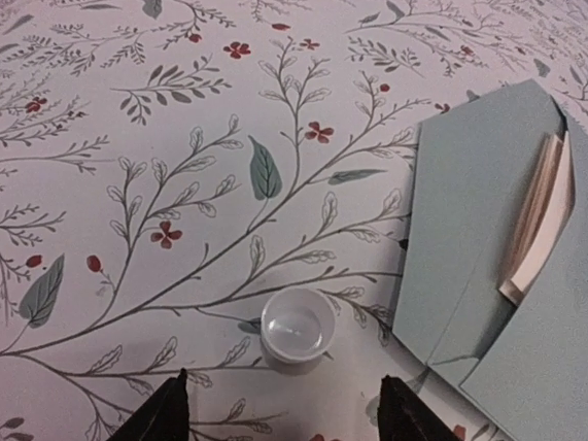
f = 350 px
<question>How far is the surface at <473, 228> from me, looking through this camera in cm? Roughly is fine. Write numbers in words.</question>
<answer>fifteen centimetres</answer>
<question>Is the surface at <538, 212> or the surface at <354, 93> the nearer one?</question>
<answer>the surface at <538, 212></answer>
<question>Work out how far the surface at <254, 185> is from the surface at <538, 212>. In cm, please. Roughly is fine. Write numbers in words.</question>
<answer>fourteen centimetres</answer>
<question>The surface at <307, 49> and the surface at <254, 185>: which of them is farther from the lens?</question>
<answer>the surface at <307, 49></answer>
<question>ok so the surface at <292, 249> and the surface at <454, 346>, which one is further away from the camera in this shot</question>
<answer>the surface at <292, 249></answer>
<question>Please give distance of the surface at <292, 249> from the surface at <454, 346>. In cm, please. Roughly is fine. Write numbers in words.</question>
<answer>seven centimetres</answer>
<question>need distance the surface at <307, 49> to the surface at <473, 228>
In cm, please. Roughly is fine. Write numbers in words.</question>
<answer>fourteen centimetres</answer>
